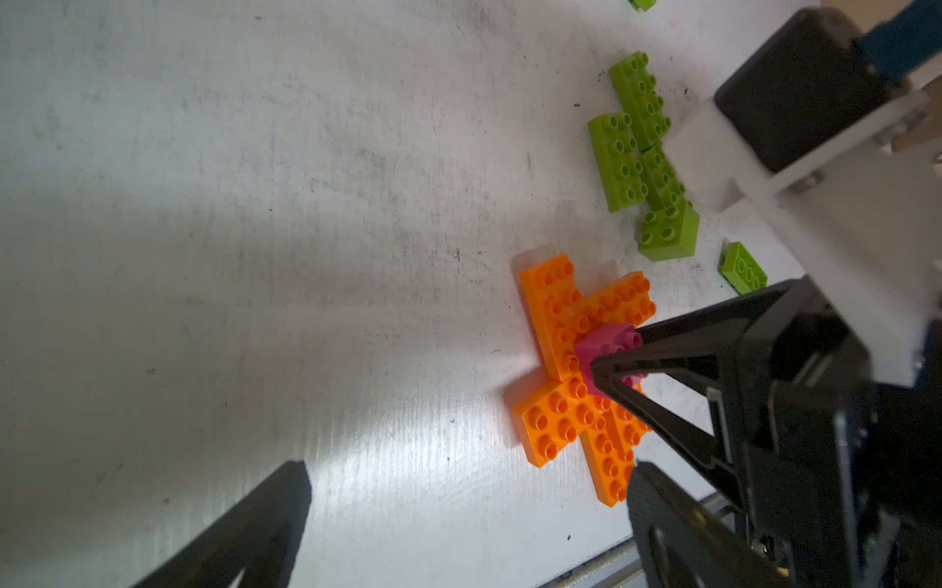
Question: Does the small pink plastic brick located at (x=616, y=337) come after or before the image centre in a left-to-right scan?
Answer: after

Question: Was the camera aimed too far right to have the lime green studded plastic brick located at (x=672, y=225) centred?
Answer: no

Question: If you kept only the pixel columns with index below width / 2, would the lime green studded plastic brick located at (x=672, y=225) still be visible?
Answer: no

